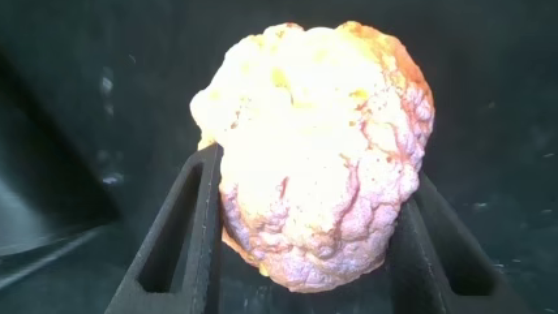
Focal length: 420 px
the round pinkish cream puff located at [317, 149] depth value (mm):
91
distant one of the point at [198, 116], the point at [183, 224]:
point at [198, 116]
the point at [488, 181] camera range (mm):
155
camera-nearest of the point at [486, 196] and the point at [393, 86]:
point at [393, 86]
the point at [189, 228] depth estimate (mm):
96
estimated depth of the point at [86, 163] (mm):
162
